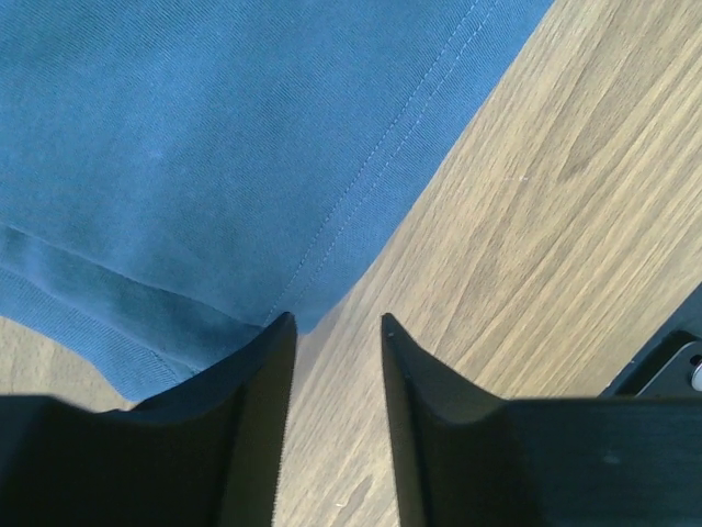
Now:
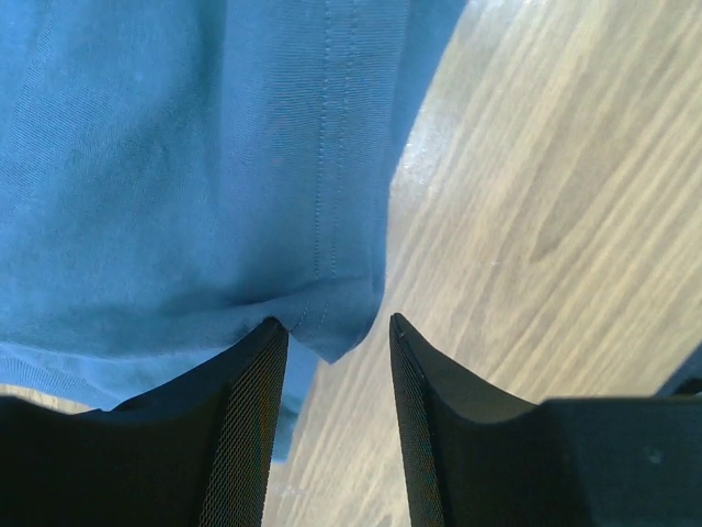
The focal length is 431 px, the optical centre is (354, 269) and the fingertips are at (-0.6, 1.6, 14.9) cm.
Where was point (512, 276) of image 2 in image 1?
[538, 196]
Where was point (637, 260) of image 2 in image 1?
[656, 193]
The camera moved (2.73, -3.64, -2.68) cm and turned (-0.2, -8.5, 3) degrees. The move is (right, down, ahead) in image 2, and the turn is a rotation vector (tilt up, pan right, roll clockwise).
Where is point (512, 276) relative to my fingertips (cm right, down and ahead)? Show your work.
Match in image 1: (538, 196)
Lens distortion: small
With the camera's turn undone = (538, 196) rotated by (0.2, 8.5, -3) degrees = (615, 177)
Parallax in x = 615 - 512 = 103 px
Pixels from centre = 615 - 354 = 261 px
Depth = (focal length × move right - pixels from centre × move ahead) / parallax = (431 × 2.73 - 261 × (-2.68)) / 103 = (1176.63 - (-699.48)) / 103 = 1876.11 / 103 = 18.2 cm
Right of the camera = (x - centre x) × depth / focal length = (512 - 354) × 18.2 / 431 = 6.7 cm
Down from the camera = (y - centre y) × depth / focal length = (276 - 269) × 18.2 / 431 = 0.3 cm
From the fingertips = (right, down, depth) - fingertips = (6.7, 0.3, 18.2) - (-0.6, 1.6, 14.9) = (7.3, -1.3, 3.3) cm
Between the fingers? no
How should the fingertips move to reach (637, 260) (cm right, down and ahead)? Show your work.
Match in image 1: (656, 193)
Lens distortion: small
With the camera's turn undone = (656, 193) rotated by (0.2, 8.5, -3) degrees = (758, 162)
Parallax in x = 758 - 637 = 121 px
Pixels from centre = 758 - 354 = 404 px
Depth = (focal length × move right - pixels from centre × move ahead) / parallax = (431 × 2.73 - 404 × (-2.68)) / 121 = (1176.63 - (-1082.72)) / 121 = 2259.35 / 121 = 18.7 cm
Right of the camera ≈ 12.5 cm
Down from the camera ≈ -0.4 cm
From the fingertips = (right, down, depth) - fingertips = (12.5, -0.4, 18.7) - (-0.6, 1.6, 14.9) = (13.1, -2.0, 3.8) cm
Between the fingers? no
